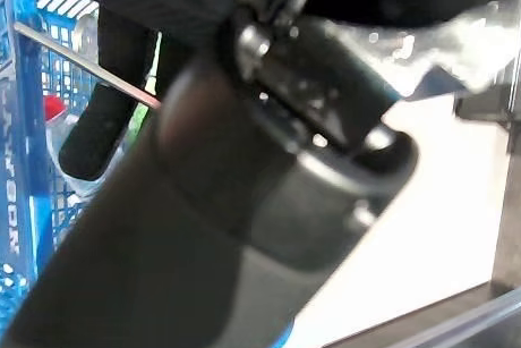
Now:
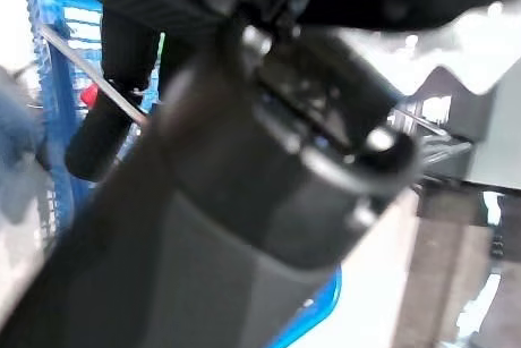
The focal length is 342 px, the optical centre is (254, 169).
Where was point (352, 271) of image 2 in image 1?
[460, 214]
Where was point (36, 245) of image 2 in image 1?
hidden
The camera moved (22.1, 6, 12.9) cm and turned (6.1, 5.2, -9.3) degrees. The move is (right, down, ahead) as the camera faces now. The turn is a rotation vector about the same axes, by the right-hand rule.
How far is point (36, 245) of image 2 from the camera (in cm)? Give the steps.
Match in image 1: hidden, so can't triangulate
Depth ~ 51.5 cm
